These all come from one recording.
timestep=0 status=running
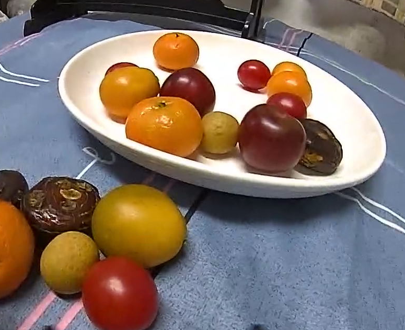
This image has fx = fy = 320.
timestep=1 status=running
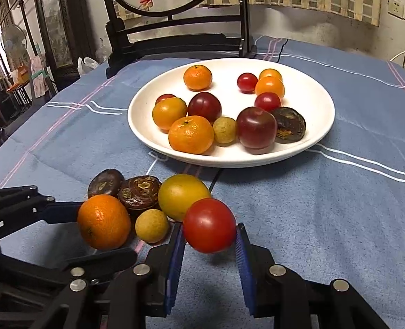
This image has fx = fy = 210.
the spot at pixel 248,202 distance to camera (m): 0.176
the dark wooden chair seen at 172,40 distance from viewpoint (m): 0.440
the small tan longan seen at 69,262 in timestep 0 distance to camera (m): 0.116
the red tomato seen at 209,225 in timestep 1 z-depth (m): 0.105
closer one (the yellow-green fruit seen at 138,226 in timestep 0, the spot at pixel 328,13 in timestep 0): yellow-green fruit seen at 138,226 in timestep 0
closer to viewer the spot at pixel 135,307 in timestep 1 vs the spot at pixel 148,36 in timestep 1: spot at pixel 135,307 in timestep 1
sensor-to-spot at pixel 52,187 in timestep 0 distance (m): 0.146
